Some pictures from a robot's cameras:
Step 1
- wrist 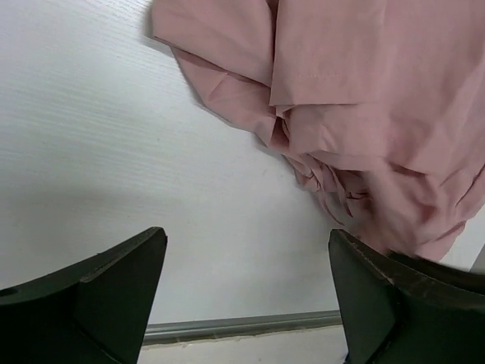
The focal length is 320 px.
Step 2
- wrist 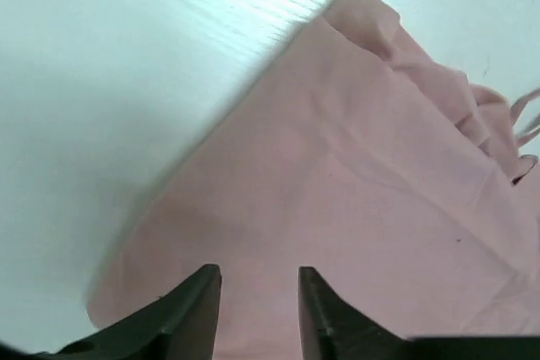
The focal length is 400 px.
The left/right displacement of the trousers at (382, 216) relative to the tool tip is 84 mm to the right.
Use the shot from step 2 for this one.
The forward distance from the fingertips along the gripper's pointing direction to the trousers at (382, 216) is 109 mm.
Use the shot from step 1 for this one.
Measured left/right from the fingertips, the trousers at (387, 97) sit 118 mm to the right.
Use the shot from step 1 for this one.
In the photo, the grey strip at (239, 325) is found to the left of the gripper.
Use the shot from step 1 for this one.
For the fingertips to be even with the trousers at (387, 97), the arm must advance 165 mm.
